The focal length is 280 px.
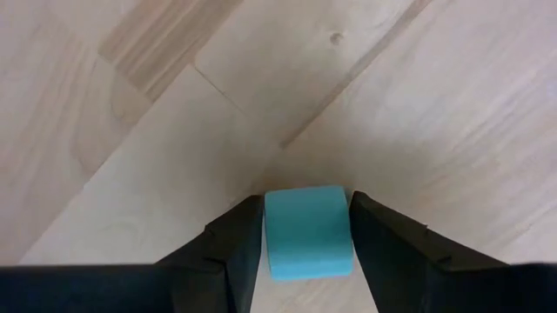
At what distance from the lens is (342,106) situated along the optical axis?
105mm

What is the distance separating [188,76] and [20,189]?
0.083 metres

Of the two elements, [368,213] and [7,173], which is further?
[7,173]

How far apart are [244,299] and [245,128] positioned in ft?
0.192

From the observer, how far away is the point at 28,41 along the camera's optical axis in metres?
0.103

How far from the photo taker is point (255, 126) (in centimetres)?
10.7

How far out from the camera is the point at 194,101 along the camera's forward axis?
0.347 feet

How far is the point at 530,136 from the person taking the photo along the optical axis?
106 mm

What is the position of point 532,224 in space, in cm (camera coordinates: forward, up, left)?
(11.3, -2.7, -10.1)

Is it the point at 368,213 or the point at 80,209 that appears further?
the point at 80,209

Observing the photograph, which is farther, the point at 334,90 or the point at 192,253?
the point at 334,90

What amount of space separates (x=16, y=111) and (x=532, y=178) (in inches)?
7.90

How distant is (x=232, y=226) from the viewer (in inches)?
3.05

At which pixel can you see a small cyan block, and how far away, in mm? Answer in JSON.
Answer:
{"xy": [306, 230], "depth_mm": 96}

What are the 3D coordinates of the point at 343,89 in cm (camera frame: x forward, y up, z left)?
(10.4, 2.5, -2.3)

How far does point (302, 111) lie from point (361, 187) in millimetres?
37

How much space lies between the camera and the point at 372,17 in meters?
0.099

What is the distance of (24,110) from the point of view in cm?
10.7
